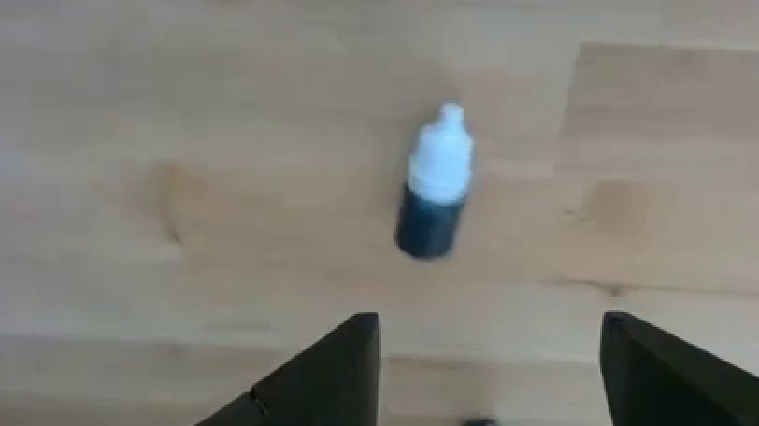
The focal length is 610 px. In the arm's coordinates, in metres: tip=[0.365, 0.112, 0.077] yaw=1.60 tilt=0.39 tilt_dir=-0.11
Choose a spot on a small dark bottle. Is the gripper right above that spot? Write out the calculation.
Small dark bottle: at (438, 170)
Where the gripper would land: (501, 104)
Gap right in the image ≈ -0.016 m
Gap up in the image ≈ -0.012 m
Image right, in the arm's axes = (cos(yaw), sin(yaw)) = (cos(1.60), sin(1.60)) = (-0.029, 1.000)
Image up, in the arm's axes = (-sin(yaw), cos(yaw)) = (-1.000, -0.029)
Move = gap right × image right + gap up × image up = -0.016 × (-0.029, 1.000) + (-0.012) × (-1.000, -0.029) = (0.012, -0.016) m
New position = tip + move = (0.365, 0.112) + (0.012, -0.016) = (0.377, 0.096) m
Distance to move = √(0.012² + (-0.016)²) = 0.02000 m
Lined up (within 0.02 m)? 0.02000 ≥ 0.02, so no
